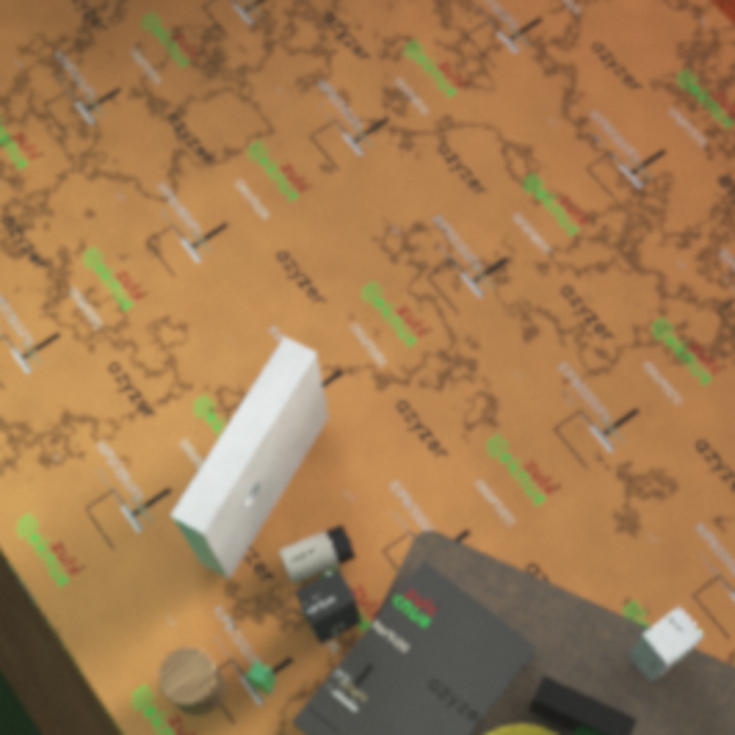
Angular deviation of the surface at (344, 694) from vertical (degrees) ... 90
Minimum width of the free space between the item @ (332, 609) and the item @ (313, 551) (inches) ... 0.9
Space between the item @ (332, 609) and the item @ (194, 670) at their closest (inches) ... 3.4
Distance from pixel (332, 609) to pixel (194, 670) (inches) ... 5.1
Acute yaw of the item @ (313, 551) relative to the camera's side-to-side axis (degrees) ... 23
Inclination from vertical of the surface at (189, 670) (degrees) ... 90
